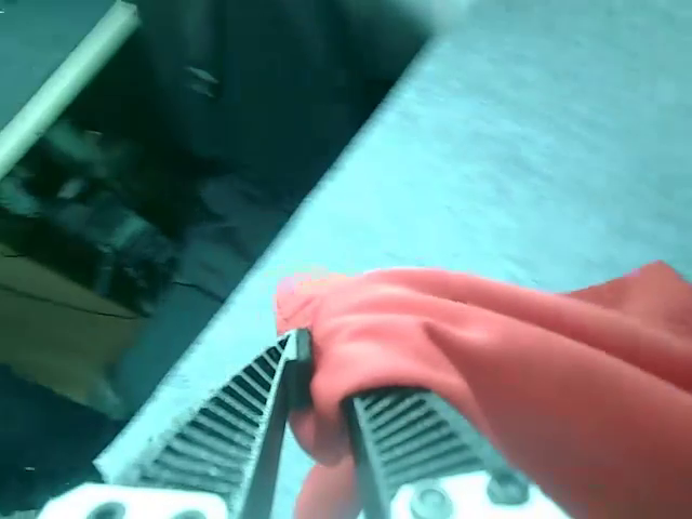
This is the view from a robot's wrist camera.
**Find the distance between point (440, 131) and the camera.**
414 millimetres.

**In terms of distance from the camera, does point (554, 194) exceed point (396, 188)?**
No.

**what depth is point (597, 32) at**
393 millimetres.

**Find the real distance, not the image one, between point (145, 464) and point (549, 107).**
385 millimetres.

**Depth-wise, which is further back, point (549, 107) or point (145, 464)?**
Point (549, 107).

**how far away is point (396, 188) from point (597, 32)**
202 millimetres.

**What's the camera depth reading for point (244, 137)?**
785 millimetres.

